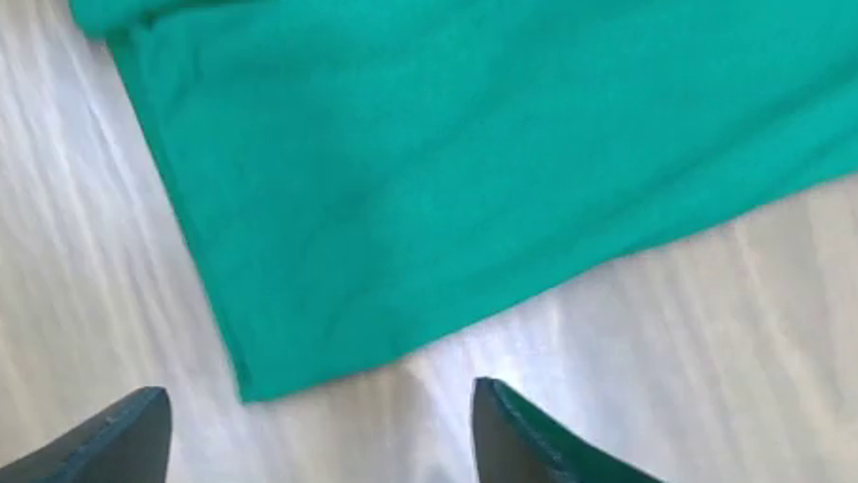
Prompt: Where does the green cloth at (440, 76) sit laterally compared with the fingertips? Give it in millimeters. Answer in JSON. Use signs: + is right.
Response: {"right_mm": 36}

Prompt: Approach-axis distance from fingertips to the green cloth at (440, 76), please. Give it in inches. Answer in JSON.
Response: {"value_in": 4.8}

